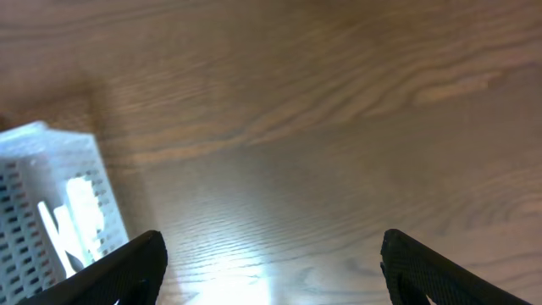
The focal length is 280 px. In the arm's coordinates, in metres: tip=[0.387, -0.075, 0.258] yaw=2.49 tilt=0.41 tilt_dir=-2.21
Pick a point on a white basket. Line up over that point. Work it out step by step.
White basket: pixel (35, 246)
Going straight down, the gripper lands at: (270, 174)
Gap right in the picture ≈ -0.301 m
Gap up in the picture ≈ -0.093 m
Picture right, in the arm's axes = (cos(yaw), sin(yaw)) = (cos(2.49), sin(2.49)) = (-0.795, 0.606)
Picture up, in the arm's axes = (-sin(yaw), cos(yaw)) = (-0.606, -0.795)
Move = gap right · picture right + gap up · picture up = -0.301 · (-0.795, 0.606) + (-0.093) · (-0.606, -0.795) = (0.296, -0.108) m
Target = tip + move = (0.387, -0.075) + (0.296, -0.108) = (0.683, -0.183) m
Length of the move = √(0.296² + (-0.108)²) = 0.315 m
Lined up to begin with (within 0.02 m)? 0.315 ≥ 0.02, so no
